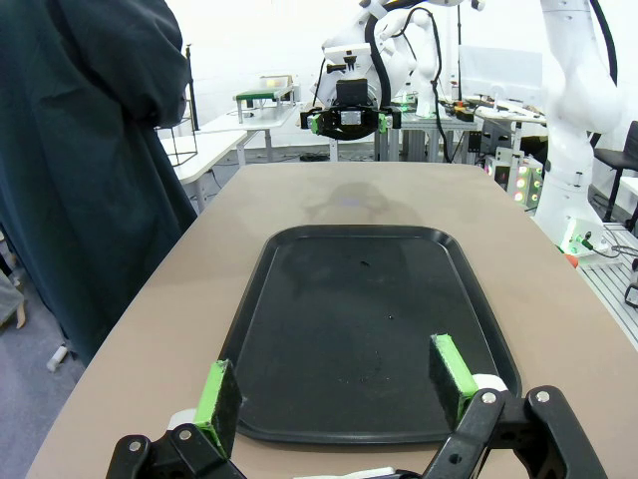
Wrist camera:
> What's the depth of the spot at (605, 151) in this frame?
about 77.7 inches
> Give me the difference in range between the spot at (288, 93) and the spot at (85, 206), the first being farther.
about 83.2 inches
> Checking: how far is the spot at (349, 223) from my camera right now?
about 22.3 inches
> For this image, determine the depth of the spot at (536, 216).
about 29.1 inches
